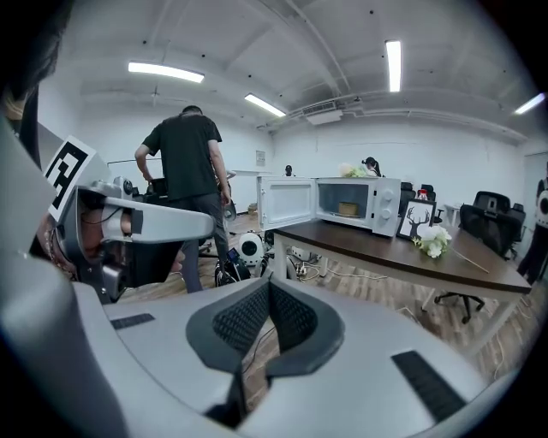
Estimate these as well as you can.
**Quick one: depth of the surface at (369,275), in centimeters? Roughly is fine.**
124

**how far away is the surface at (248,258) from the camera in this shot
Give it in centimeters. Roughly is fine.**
148

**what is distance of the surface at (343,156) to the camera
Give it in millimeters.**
3241

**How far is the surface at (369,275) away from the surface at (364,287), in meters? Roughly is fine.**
0.23

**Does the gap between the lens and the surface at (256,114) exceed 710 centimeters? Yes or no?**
no

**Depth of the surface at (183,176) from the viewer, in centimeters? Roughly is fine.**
77

